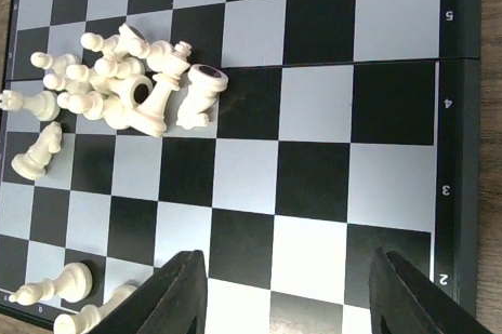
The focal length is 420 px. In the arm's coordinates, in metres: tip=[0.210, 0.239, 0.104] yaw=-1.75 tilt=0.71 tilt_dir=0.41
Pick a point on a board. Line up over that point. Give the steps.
Board: at (333, 155)
Spot straight below the gripper: (372, 239)
Gap right in the picture ≈ -0.014 m
Gap up in the picture ≈ 0.032 m
Picture right, in the arm's axes = (cos(yaw), sin(yaw)) = (cos(-1.75), sin(-1.75)) = (-0.178, -0.984)
Picture up, in the arm's axes = (-sin(yaw), cos(yaw)) = (0.984, -0.178)
Move = gap right × picture right + gap up × picture up = -0.014 × (-0.178, -0.984) + 0.032 × (0.984, -0.178) = (0.034, 0.008) m
Goal = tip + move = (0.210, 0.239) + (0.034, 0.008) = (0.244, 0.247) m
Distance to move = √(0.034² + 0.008²) = 0.035 m
Already lined up (within 0.02 m)? 0.035 ≥ 0.02, so no
